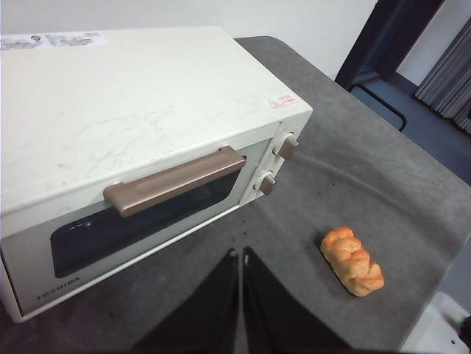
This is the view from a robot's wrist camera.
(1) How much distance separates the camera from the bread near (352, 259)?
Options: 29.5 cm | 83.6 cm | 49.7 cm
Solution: 49.7 cm
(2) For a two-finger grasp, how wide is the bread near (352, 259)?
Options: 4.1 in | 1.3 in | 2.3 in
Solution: 2.3 in
